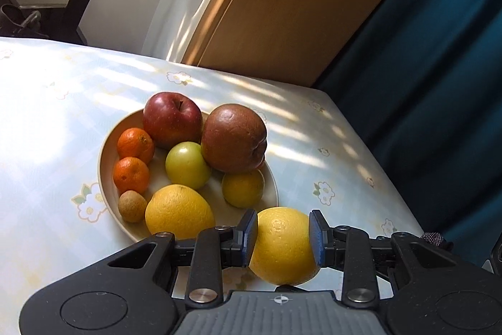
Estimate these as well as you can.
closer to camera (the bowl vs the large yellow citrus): The large yellow citrus.
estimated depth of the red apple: 246 mm.
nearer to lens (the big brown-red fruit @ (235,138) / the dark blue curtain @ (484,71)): The big brown-red fruit.
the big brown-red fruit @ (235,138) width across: 61 mm.
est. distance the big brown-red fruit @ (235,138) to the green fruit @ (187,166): 55 mm.
